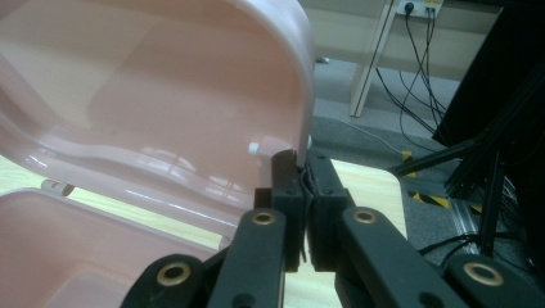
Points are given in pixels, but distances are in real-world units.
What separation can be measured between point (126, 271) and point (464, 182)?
1.264 m

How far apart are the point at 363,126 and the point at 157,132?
1.457 metres

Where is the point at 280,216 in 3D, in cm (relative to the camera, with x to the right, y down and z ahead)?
(0.2, 1.6, 7.2)

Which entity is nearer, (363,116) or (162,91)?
(162,91)

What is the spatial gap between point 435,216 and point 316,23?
3.241 ft

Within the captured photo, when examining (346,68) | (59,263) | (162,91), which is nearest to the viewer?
(162,91)

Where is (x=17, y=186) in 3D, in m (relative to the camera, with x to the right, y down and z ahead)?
(-0.334, 0.043, 0.364)

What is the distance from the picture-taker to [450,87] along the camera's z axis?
5.282 feet

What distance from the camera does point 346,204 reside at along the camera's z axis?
77 millimetres

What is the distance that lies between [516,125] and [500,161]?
14.1 cm

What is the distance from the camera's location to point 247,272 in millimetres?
53

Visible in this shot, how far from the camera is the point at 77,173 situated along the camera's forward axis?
20.6 centimetres

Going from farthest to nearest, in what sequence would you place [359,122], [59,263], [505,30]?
[359,122] > [505,30] > [59,263]

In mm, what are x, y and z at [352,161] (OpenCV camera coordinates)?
(379, 34, 1312)

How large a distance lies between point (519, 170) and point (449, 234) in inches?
15.51

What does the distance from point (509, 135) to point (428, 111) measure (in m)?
0.740

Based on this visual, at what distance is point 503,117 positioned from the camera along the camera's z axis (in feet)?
3.113

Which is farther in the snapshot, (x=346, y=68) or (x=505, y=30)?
(x=346, y=68)

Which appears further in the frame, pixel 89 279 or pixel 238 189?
pixel 89 279

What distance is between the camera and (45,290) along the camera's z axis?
0.841 ft

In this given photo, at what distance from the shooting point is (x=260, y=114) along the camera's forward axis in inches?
6.27

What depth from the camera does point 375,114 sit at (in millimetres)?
1609

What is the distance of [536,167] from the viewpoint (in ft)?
3.345
